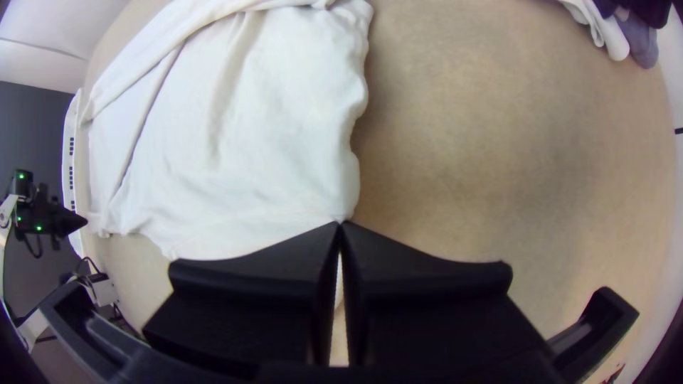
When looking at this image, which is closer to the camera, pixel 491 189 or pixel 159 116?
pixel 491 189

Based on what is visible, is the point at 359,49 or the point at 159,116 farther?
the point at 159,116

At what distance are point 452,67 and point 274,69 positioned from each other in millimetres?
124

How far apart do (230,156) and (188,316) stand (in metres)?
0.157

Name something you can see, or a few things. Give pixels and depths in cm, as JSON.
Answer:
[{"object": "cloth", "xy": [249, 142], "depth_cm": 16.7}]

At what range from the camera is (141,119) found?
0.767 feet

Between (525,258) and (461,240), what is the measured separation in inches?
2.03

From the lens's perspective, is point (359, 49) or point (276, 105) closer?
point (359, 49)

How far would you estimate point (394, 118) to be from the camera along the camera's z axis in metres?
0.147

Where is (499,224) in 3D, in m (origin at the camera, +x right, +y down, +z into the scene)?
(0.098, 0.038, 0.125)

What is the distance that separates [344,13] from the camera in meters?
0.148

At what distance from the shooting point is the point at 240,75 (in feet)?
0.586

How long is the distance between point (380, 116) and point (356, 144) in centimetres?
2.3

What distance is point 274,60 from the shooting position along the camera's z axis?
167 mm

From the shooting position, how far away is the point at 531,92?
12.0 cm

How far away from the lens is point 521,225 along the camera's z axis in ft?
0.395

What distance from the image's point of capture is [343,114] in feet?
0.441

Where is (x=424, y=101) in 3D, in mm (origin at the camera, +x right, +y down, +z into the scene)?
(51, -38, 142)
